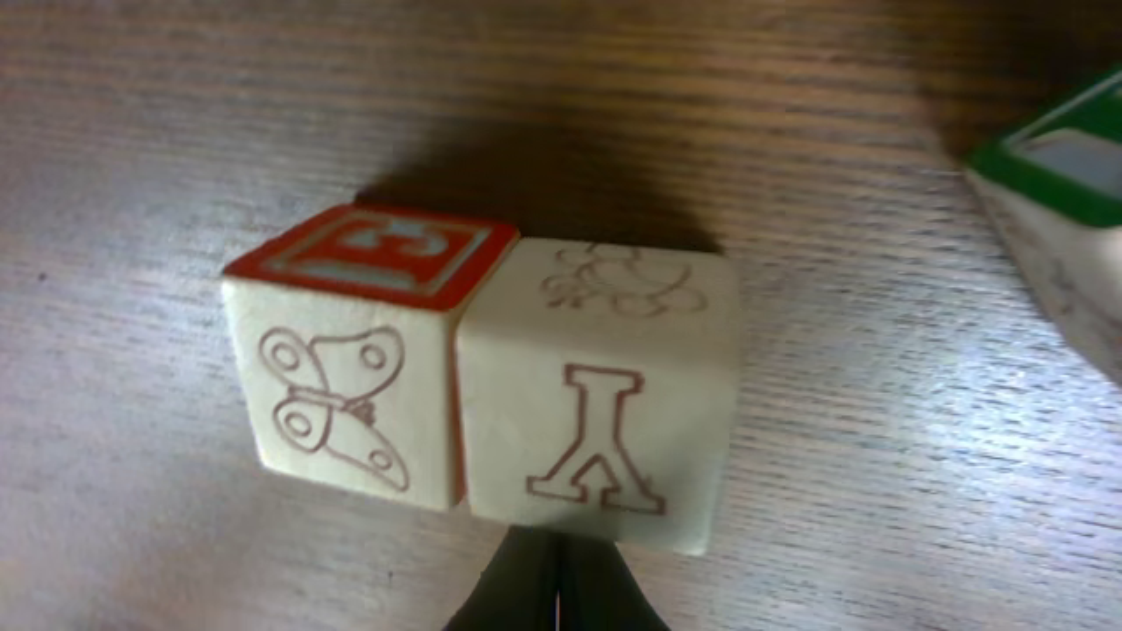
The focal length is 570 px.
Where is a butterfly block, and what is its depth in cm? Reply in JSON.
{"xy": [344, 297], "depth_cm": 6.3}
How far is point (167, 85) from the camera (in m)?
0.091
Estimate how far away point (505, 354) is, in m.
0.061
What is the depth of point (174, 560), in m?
0.154
